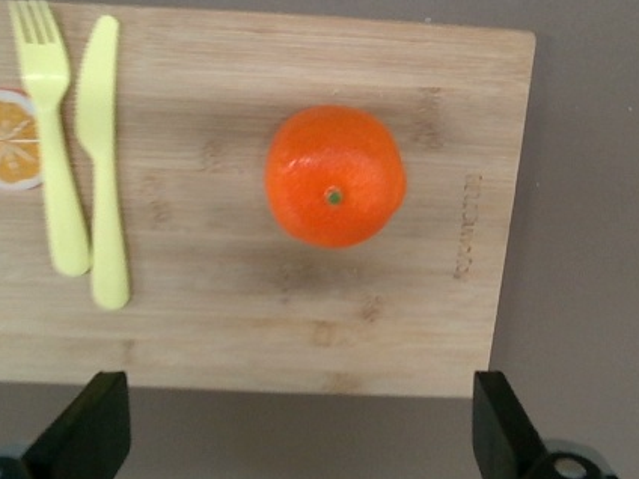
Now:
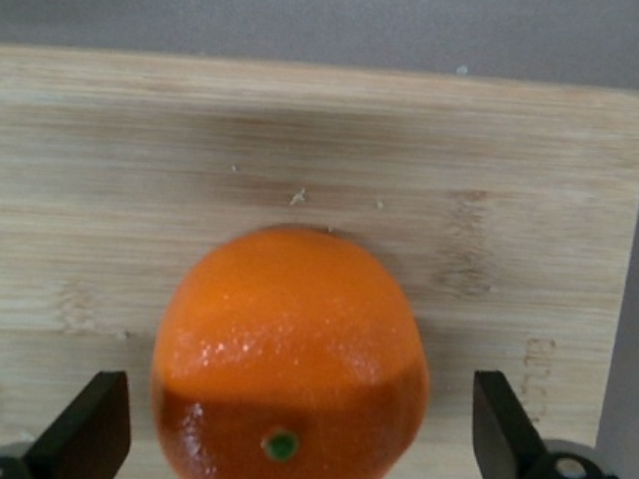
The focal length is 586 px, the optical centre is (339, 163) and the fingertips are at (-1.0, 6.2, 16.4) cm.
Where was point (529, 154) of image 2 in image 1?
[464, 66]
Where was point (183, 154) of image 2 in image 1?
[272, 68]
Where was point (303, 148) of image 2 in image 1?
[338, 64]
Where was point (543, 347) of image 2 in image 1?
[475, 179]
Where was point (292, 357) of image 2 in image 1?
[338, 158]
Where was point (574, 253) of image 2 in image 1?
[491, 124]
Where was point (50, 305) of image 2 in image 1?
[197, 154]
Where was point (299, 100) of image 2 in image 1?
[336, 37]
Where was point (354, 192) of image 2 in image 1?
[367, 88]
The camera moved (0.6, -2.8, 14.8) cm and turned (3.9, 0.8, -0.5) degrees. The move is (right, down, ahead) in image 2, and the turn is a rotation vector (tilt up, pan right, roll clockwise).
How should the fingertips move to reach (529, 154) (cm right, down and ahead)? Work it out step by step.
In image 1: (464, 66)
Lens distortion: small
Corrected for the turn = (464, 66) rotated by (-3.9, -0.8, 0.5) degrees = (455, 108)
Parallax in x = 455 − 529 = -74 px
Pixels from centre = 455 − 339 = 116 px
Depth = (focal length × move right − pixels from centre × move ahead) ÷ parallax = (586 × 0.6 − 116 × 14.8) ÷ (-74) = (351.6 − 1716.8) ÷ (-74) = -1365.2 ÷ (-74) = 18.4 cm
Right of the camera = (x − centre x) × depth ÷ focal length = (529 − 339) × 18.4 ÷ 586 = 6.0 cm
Down from the camera = (y − centre y) × depth ÷ focal length = (154 − 163) × 18.4 ÷ 586 = -0.3 cm
Offset = (right, down, depth) − fingertips = (6.0, -0.3, 18.4) − (-1.0, 6.2, 16.4) = (7.0, -6.5, 2.0) cm
If I closed now, would that point be between the fingertips? no
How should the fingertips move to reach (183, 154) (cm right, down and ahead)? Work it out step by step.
In image 1: (272, 68)
Lens distortion: small
Corrected for the turn = (272, 68) rotated by (-3.9, -0.8, 0.5) degrees = (265, 108)
Parallax in x = 265 − 183 = 82 px
Pixels from centre = 265 − 339 = -74 px
Depth = (focal length × move right − pixels from centre × move ahead) ÷ parallax = (586 × 0.6 − (-74) × 14.8) ÷ 82 = (351.6 − (-1095.2)) ÷ 82 = 1446.8 ÷ 82 = 17.6 cm
Right of the camera = (x − centre x) × depth ÷ focal length = (183 − 339) × 17.6 ÷ 586 = -4.7 cm
Down from the camera = (y − centre y) × depth ÷ focal length = (154 − 163) × 17.6 ÷ 586 = -0.3 cm
Offset = (right, down, depth) − fingertips = (-4.7, -0.3, 17.6) − (-1.0, 6.2, 16.4) = (-3.7, -6.5, 1.2) cm
If I closed now, would that point be between the fingertips? no
